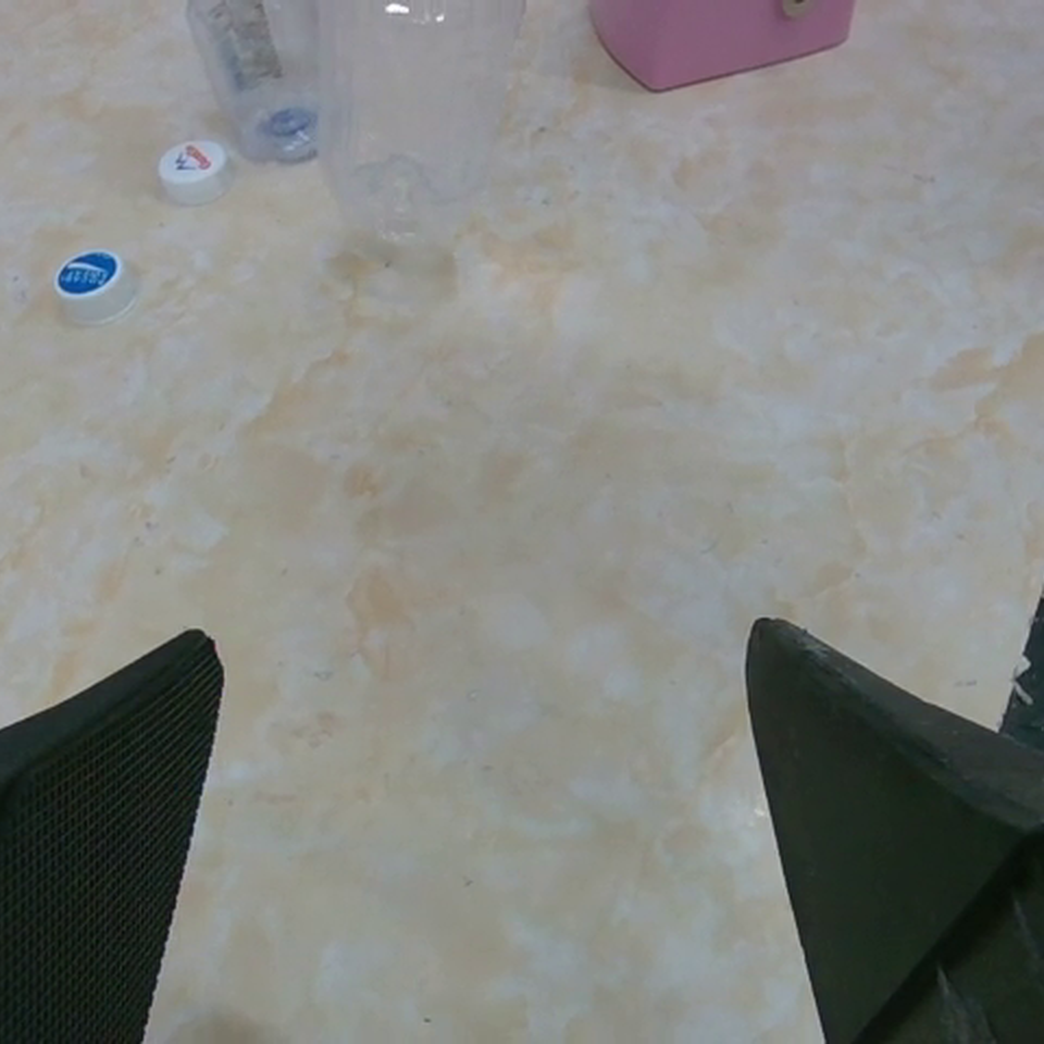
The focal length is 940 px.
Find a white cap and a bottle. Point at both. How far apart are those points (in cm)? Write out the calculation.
White cap: pixel (190, 168), depth ≈ 41.7 cm
Bottle: pixel (275, 88), depth ≈ 40.0 cm
Difference in the image plane ≈ 5.0 cm
Depth difference = 41.7 − 40.0 = 1.7 cm
Straight-line distance = √(difference in the image plane² + depth difference²) = √(5.0² + 1.7²) = 5.3 cm
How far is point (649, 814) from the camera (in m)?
0.252
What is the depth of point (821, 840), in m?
0.117
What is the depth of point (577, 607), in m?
0.289
